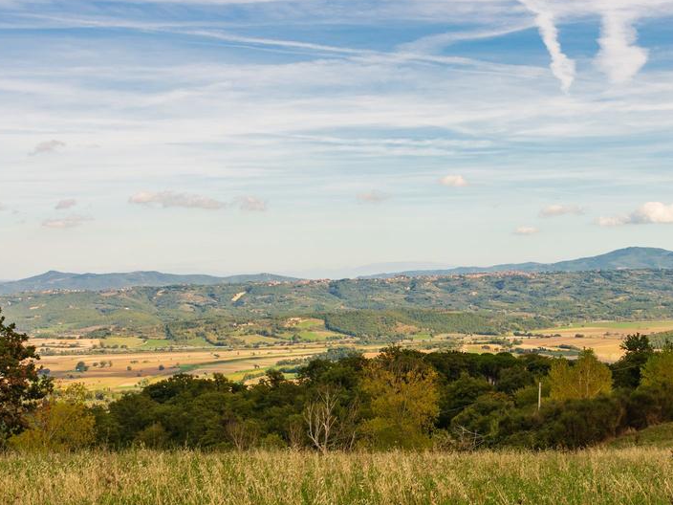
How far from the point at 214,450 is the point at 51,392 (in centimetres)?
1413

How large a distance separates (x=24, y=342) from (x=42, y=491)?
67.4 feet

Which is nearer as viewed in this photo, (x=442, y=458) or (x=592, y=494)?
(x=592, y=494)

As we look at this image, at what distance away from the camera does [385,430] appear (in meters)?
55.6

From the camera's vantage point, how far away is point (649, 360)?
67355 millimetres

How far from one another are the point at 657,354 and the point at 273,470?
63.0 m

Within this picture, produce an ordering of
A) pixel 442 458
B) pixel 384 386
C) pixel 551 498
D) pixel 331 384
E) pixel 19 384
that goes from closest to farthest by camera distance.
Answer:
1. pixel 551 498
2. pixel 442 458
3. pixel 19 384
4. pixel 384 386
5. pixel 331 384

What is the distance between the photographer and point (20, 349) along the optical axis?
2940 centimetres

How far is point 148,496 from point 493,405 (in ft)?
226

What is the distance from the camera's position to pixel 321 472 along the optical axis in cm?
1291

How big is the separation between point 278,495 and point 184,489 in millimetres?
1449

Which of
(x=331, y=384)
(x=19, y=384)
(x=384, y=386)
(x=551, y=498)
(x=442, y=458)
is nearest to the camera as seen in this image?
(x=551, y=498)

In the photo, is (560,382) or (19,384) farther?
(560,382)

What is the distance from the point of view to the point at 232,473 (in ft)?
44.1

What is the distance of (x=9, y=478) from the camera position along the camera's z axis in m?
12.8

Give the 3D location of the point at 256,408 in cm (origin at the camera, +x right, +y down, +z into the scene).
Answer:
(-629, 1359, 7084)

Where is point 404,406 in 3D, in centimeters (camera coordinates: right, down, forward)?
(587, 1229, 6202)

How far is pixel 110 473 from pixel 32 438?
3696cm

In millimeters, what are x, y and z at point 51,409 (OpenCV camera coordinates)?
(-21918, 12382, 68080)

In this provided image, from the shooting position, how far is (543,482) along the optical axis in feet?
40.5

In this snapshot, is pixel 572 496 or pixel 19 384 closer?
pixel 572 496

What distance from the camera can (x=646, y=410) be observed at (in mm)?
57297

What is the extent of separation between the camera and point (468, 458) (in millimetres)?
16523
